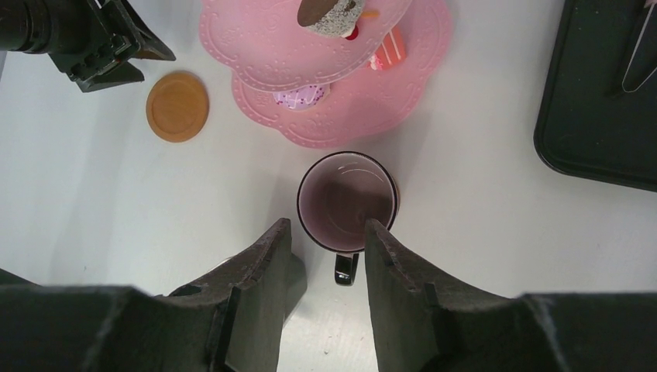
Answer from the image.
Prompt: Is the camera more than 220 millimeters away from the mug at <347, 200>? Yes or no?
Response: Yes

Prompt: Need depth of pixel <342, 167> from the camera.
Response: ~343 millimeters

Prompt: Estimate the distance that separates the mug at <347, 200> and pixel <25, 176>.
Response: ~480 millimeters

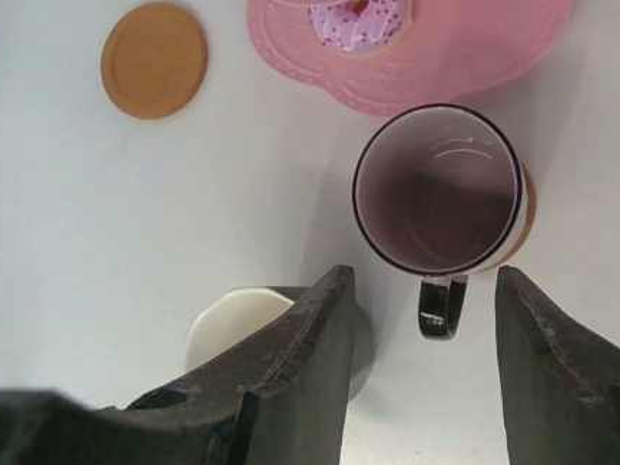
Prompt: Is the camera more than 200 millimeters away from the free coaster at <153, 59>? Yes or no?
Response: Yes

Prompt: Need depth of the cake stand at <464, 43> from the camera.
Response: ~393 millimeters

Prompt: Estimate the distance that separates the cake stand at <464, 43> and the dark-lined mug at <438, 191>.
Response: ~100 millimeters

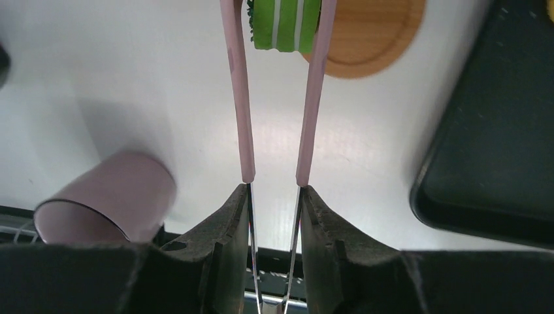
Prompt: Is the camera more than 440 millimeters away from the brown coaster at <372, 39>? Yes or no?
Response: No

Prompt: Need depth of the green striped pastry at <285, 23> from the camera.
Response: ~107 millimeters

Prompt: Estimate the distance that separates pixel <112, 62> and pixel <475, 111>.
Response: ~301 millimeters

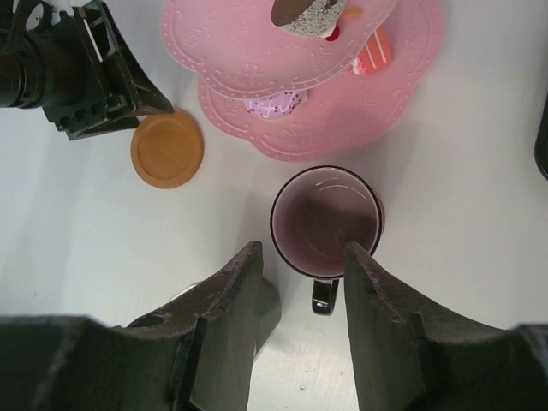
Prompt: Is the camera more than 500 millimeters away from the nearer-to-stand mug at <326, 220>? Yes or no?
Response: No

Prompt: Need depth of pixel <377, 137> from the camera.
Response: ~346 millimeters

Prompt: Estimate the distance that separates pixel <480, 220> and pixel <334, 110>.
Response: ~179 millimeters

